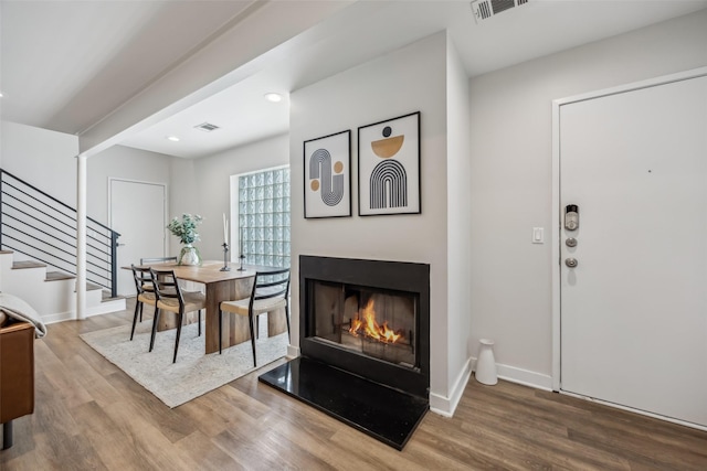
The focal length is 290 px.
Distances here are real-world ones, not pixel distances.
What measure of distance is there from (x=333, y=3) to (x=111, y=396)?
2.75 meters

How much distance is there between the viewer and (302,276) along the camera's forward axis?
2537mm

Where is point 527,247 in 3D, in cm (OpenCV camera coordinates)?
(130, 9, 221)

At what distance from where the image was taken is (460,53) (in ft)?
6.85

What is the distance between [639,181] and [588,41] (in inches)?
39.1

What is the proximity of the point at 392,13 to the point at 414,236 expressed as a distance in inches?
52.4

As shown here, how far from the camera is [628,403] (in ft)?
6.18

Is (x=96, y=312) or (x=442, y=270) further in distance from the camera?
(x=96, y=312)

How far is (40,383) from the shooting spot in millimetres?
2152

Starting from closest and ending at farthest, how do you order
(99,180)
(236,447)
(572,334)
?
(236,447)
(572,334)
(99,180)

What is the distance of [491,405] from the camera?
1.93m

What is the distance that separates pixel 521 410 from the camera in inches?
73.6

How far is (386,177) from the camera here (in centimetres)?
207

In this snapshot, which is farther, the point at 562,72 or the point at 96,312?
the point at 96,312

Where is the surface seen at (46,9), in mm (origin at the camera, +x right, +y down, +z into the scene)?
(-1864, -1377, 1792)

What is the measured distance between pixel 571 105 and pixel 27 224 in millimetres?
6431

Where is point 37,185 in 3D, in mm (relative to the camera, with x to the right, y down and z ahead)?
(-4500, -707, 4191)

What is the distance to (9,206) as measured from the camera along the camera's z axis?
3.96 meters

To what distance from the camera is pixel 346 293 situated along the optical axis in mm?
2373

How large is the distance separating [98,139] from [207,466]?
3898 mm

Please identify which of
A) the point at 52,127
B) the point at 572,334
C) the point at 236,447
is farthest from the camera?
the point at 52,127

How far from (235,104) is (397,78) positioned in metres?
1.80

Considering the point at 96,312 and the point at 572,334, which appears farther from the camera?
the point at 96,312
